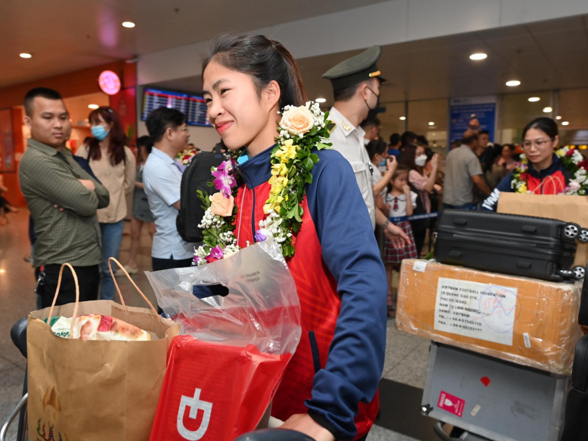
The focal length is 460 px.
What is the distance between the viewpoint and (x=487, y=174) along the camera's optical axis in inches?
271

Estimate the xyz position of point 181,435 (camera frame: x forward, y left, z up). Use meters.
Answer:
(0.83, 0.21, -0.39)

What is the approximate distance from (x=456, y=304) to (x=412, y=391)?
0.98 meters

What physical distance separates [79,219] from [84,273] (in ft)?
0.95

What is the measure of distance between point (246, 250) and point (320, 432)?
1.15ft

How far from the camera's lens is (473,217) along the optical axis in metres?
2.13

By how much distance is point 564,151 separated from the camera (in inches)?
106

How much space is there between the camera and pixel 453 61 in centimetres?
710

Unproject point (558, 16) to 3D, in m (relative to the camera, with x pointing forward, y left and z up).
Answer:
(4.99, -2.89, 2.22)

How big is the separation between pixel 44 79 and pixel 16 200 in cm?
549

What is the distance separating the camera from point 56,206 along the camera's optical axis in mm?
2294

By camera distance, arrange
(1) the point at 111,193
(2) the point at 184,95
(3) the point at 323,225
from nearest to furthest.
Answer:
(3) the point at 323,225, (1) the point at 111,193, (2) the point at 184,95

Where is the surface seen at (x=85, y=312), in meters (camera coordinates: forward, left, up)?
(1.05, 0.48, -0.21)

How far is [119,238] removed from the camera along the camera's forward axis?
406cm

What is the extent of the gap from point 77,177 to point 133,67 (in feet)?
25.3

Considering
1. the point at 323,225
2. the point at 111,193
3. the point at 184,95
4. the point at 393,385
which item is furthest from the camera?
the point at 184,95

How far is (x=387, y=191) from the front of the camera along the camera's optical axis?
15.1 feet

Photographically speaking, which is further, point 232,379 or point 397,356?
point 397,356

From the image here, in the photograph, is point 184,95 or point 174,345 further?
point 184,95

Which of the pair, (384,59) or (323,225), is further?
(384,59)

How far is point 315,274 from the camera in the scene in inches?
40.8

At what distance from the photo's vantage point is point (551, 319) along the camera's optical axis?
1820 millimetres

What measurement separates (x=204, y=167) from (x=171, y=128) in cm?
75
